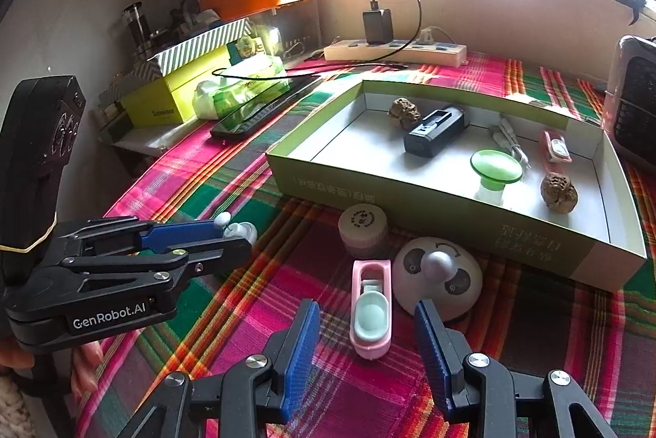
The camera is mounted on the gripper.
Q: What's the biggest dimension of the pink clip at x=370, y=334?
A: It comes to about 46 mm.
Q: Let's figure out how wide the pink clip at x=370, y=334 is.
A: My estimate is 17 mm.
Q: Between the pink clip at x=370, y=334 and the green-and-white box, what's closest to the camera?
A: The pink clip is closer to the camera.
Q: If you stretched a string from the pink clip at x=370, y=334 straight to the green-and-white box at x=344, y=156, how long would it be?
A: About 157 mm apart.
